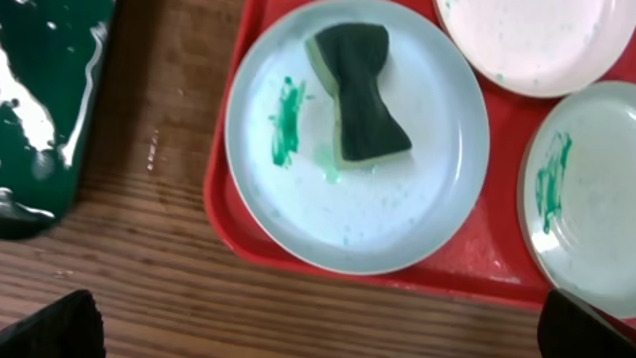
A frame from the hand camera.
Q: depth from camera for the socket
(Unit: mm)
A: can't see any socket
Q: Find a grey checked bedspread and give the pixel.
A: grey checked bedspread not visible
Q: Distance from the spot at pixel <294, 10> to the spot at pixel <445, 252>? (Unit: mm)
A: roughly 205 millimeters
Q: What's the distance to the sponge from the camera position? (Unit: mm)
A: roughly 276 millimeters
